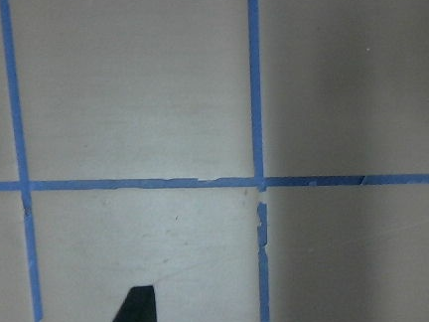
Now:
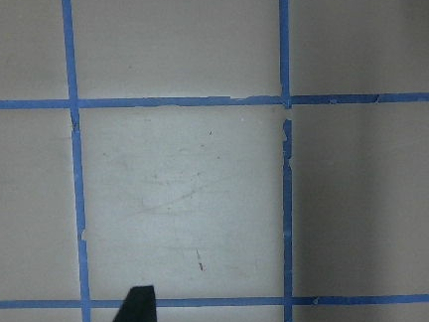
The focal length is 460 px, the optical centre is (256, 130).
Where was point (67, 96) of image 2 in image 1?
[17, 178]
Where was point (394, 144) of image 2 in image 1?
[381, 230]
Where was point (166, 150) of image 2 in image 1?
[128, 236]
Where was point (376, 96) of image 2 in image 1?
[361, 178]
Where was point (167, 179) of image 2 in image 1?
[130, 267]
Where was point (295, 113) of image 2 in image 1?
[270, 196]
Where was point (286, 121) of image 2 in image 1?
[260, 205]
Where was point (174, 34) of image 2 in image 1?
[134, 110]
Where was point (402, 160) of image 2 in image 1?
[390, 247]
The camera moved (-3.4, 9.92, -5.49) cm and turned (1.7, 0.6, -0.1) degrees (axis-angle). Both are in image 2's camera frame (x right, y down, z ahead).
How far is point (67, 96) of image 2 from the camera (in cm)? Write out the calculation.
Same point in image 1: (17, 178)
Lens distortion: small
Corrected for the turn = (17, 178) rotated by (-1.7, -0.6, 0.1) degrees = (10, 192)
Shift in y = 192 - 96 = 96 px
Pixels from centre = 192 - 130 = 62 px
Depth = (focal length * move down - pixels from centre * move ahead) / shift = (460 * 9.92 - 62 * (-5.49)) / 96 = (4563.2 - (-340.38)) / 96 = 4903.58 / 96 = 51.1 cm
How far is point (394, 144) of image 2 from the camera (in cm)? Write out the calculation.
Same point in image 1: (381, 230)
Lens distortion: small
Corrected for the turn = (381, 230) rotated by (-1.7, -0.6, 0.1) degrees = (377, 244)
Shift in y = 244 - 144 = 100 px
Pixels from centre = 244 - 130 = 114 px
Depth = (focal length * move down - pixels from centre * move ahead) / shift = (460 * 9.92 - 114 * (-5.49)) / 100 = (4563.2 - (-625.86)) / 100 = 5189.06 / 100 = 51.9 cm
